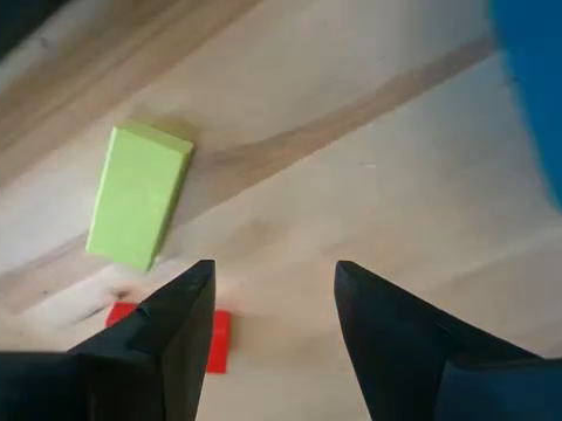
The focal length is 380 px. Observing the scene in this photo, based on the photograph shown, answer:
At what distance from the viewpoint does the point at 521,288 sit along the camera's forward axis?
0.187 meters

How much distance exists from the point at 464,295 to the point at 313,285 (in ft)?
0.237

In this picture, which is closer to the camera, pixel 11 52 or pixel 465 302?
pixel 11 52

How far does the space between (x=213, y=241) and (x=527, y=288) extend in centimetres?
14.9

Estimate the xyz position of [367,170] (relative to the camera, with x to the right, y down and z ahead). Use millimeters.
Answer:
(35, -17, 160)

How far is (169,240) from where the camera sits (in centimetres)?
17.5

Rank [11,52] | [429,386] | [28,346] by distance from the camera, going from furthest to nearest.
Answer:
[28,346], [11,52], [429,386]

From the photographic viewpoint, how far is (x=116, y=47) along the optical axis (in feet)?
0.448

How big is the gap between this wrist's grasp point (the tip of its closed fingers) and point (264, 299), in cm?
8.5

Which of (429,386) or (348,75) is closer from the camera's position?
(429,386)

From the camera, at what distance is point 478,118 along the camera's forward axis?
15.1 cm

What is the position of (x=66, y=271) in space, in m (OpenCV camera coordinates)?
(-0.109, 0.031, 0.182)

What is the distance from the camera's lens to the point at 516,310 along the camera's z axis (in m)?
0.193

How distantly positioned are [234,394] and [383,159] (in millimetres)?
161

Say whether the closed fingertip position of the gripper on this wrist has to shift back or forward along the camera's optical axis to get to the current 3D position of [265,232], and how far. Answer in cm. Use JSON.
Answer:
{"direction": "forward", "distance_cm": 6.3}

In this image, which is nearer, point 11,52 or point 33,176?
point 11,52

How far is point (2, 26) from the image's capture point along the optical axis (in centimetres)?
12.1

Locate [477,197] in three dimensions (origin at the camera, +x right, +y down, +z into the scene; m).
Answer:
(0.082, -0.006, 0.166)

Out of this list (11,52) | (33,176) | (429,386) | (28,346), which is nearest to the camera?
(429,386)

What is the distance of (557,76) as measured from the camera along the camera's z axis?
0.145 m

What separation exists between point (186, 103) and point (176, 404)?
0.112m

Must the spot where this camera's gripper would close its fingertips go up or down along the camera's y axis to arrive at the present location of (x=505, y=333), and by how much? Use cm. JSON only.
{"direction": "down", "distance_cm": 4.2}

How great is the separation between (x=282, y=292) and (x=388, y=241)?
5.6cm

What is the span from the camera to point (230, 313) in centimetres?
19.4

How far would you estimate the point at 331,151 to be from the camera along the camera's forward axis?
0.156m

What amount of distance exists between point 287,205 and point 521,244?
0.346 ft

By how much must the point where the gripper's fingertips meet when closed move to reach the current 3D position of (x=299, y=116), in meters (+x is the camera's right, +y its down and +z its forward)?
(0.007, -0.057, 0.040)
